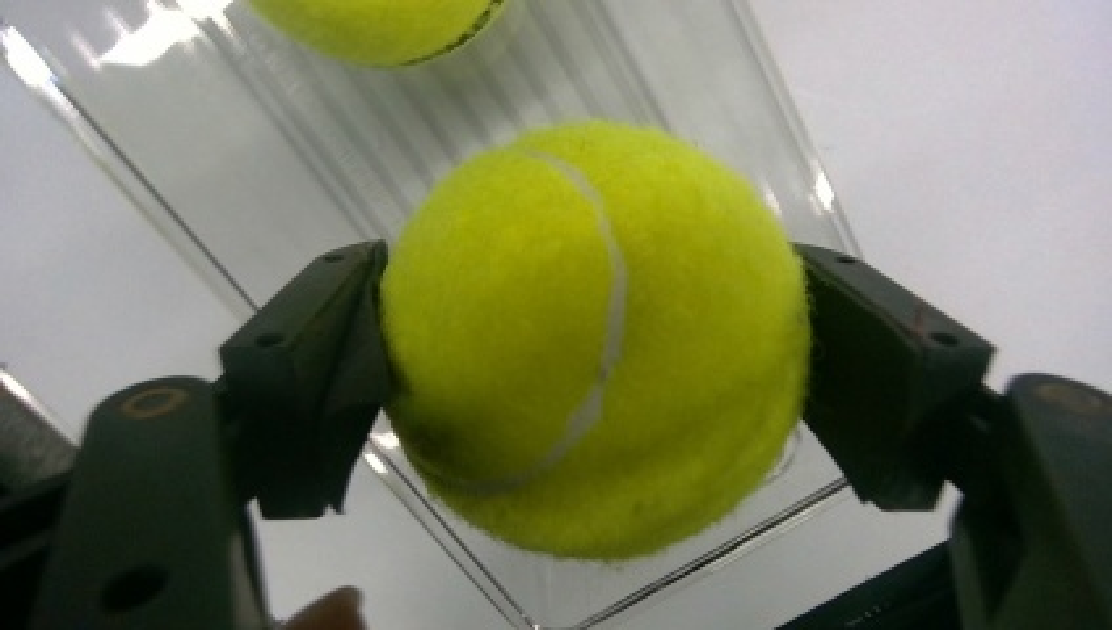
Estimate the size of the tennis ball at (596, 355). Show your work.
Real size ≈ 6.5 cm
Opposite edges: (585, 124), (607, 557)
Apparent size = √((607 − 585)² + (557 − 124)²) = 434 px
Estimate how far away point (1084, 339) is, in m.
0.20
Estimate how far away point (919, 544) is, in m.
0.22
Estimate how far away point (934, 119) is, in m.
0.17
